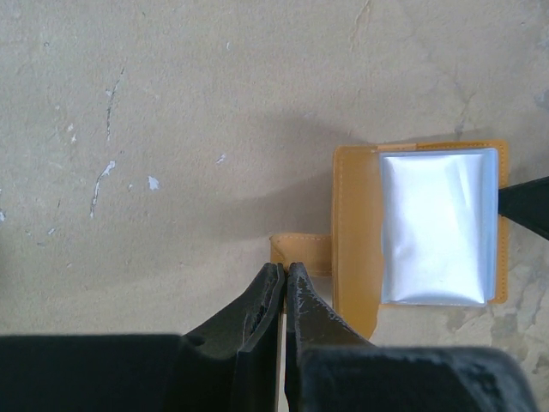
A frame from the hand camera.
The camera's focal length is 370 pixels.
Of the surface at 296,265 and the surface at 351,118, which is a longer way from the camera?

the surface at 351,118

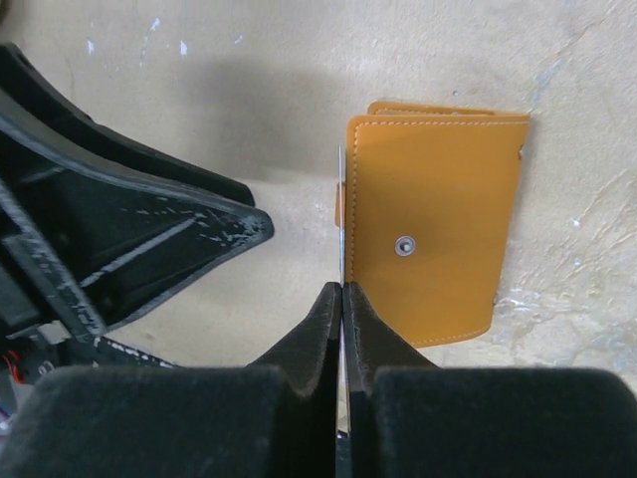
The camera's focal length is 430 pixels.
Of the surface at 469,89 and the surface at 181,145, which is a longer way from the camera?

the surface at 181,145

